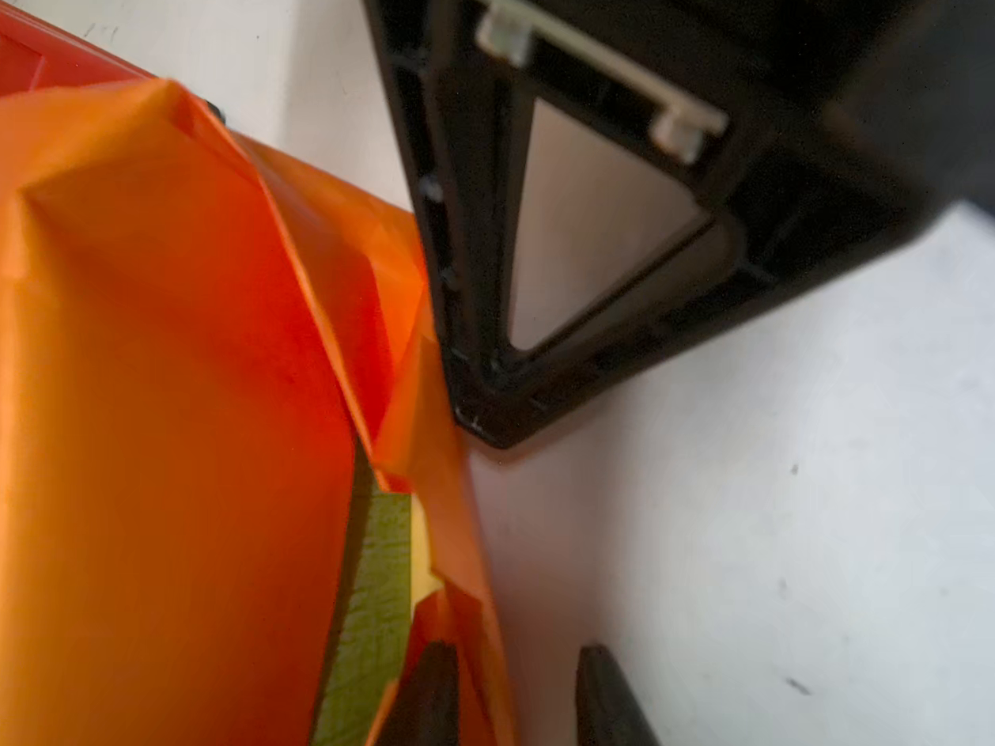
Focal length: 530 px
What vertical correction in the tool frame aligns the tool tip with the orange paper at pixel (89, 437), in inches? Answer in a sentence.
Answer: It's 2 in up.
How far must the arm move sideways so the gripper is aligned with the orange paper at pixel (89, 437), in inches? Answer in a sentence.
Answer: It's 2 in left.
